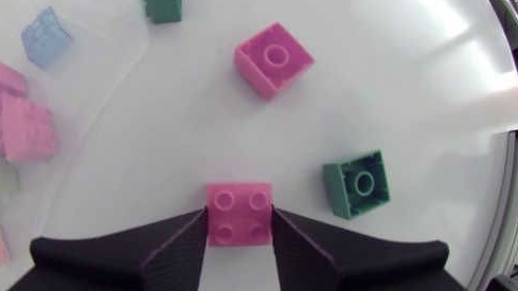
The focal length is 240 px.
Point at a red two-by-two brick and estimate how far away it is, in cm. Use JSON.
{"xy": [239, 214], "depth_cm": 10.4}
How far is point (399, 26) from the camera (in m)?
0.152
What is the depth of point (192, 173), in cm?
12.7
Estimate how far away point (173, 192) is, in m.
0.125
